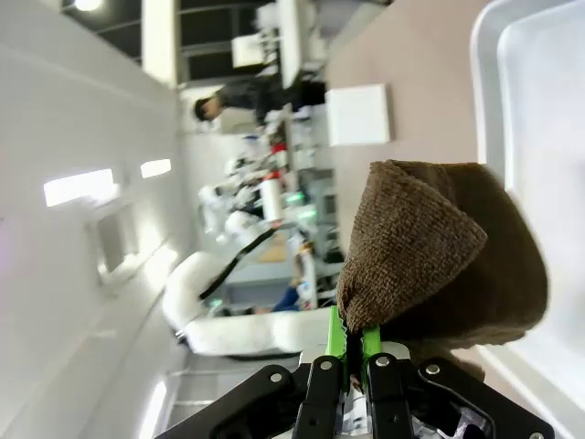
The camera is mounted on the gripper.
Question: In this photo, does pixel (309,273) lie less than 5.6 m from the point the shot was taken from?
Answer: Yep

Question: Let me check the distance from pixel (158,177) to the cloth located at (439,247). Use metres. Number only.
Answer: 4.75

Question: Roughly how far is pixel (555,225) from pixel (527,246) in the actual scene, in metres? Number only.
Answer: 0.16

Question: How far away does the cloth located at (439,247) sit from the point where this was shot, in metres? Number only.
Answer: 0.11

